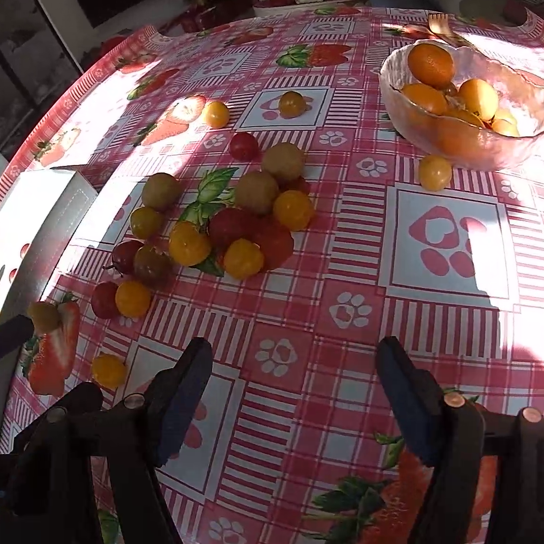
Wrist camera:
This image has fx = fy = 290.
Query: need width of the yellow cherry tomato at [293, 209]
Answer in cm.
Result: 2.1 cm.
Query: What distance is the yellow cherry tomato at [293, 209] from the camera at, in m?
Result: 0.148 m.
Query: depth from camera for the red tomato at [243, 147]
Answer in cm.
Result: 18.3 cm.
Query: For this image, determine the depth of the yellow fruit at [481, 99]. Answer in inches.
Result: 5.8 in.
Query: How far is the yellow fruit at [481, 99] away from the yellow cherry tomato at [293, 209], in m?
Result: 0.158 m.
